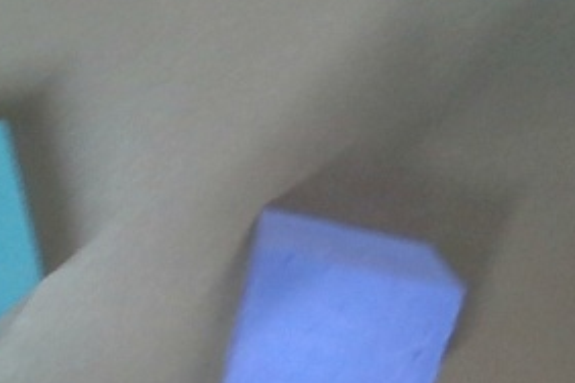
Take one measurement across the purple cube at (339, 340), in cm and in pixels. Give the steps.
True size ≈ 6.2 cm
Endpoints: (238, 318), (439, 363)
Apparent size = sqrt((439 - 238)^2 + (363 - 318)^2) = 206 px
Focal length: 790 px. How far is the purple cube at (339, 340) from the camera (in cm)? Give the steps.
Depth = focal length * true size / apparent size = 790 * 6.2 / 206 = 23.8 cm
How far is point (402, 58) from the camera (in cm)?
26.6
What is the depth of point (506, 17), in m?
0.262
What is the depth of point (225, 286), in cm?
29.3
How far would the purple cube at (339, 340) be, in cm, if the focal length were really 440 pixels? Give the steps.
Depth = focal length * true size / apparent size = 440 * 6.2 / 206 = 13.2 cm
